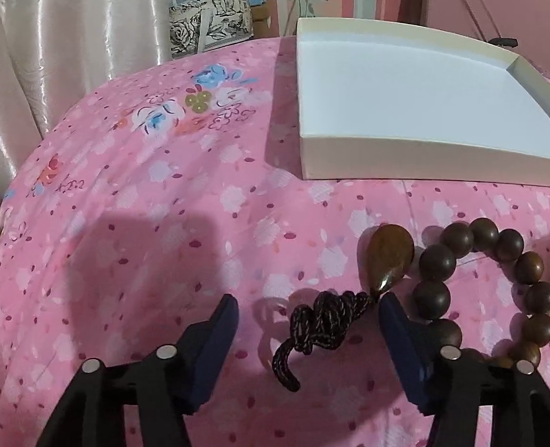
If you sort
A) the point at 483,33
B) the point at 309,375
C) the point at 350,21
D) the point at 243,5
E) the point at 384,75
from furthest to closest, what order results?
the point at 483,33, the point at 243,5, the point at 350,21, the point at 384,75, the point at 309,375

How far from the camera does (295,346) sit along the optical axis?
3.95 inches

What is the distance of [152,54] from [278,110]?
39.4 cm

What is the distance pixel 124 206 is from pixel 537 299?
0.825 feet

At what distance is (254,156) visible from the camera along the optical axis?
0.178m

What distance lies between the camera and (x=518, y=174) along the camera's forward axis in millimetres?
136

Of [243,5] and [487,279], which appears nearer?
[487,279]

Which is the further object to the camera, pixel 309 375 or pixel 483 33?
pixel 483 33

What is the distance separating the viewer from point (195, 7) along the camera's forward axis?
18.77 inches

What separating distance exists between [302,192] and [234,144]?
63 millimetres

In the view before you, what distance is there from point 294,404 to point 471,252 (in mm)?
124

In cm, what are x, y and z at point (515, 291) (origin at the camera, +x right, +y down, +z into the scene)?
(13.5, 3.8, 10.8)

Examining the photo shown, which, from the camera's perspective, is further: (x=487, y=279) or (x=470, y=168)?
(x=470, y=168)

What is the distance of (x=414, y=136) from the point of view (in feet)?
0.588

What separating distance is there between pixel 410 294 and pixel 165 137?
198 millimetres

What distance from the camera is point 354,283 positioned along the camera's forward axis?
12.8cm

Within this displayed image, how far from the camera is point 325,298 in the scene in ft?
0.362

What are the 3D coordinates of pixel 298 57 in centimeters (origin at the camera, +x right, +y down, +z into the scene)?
(1.5, -13.4, 19.2)

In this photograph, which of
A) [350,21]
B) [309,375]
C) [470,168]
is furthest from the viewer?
[350,21]

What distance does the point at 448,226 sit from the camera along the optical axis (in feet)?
0.409

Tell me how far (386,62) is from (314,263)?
0.805 feet

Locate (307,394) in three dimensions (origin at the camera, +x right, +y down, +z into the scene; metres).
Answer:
(0.012, 0.074, 0.102)

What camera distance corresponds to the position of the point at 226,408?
10.0 cm
